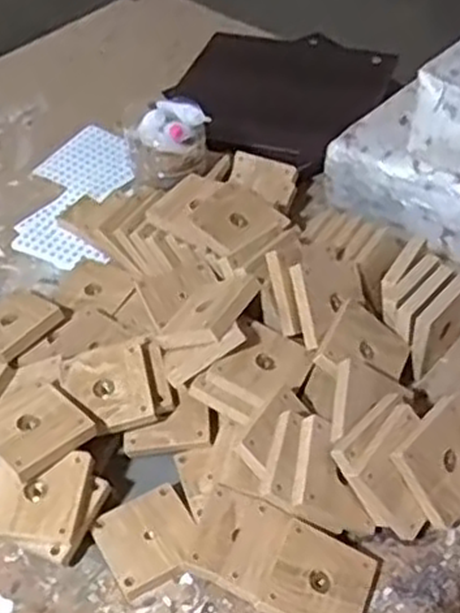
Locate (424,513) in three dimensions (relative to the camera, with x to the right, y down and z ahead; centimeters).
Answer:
(16.6, 17.6, 64.4)

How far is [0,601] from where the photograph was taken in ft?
2.135

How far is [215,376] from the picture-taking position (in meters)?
0.731

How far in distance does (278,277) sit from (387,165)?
0.844 ft

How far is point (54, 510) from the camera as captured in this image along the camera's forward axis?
66.5 centimetres

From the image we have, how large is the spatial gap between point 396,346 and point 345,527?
0.205 m

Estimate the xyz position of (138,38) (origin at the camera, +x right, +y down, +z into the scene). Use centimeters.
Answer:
(-15.2, -44.6, 141.6)

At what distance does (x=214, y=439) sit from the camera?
0.742 m

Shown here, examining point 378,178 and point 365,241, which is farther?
point 378,178

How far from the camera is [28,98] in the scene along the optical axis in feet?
4.063

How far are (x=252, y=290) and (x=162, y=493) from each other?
0.212 m

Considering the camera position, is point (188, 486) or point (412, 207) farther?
point (412, 207)

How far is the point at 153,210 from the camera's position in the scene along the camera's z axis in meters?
0.898

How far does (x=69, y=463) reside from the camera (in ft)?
2.279

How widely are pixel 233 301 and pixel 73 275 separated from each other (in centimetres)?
28.0

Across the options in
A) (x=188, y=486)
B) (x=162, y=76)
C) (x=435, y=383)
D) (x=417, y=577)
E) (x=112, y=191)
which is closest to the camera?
(x=417, y=577)

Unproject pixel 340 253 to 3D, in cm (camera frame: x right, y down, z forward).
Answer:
(11.7, -5.4, 83.5)

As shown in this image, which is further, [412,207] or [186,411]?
[412,207]

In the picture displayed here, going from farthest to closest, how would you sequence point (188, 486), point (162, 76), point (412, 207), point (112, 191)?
point (162, 76) > point (112, 191) > point (412, 207) > point (188, 486)

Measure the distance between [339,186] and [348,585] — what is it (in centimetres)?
54.1

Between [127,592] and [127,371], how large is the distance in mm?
210

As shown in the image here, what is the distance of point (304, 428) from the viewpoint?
0.666m

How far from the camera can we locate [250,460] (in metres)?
0.658
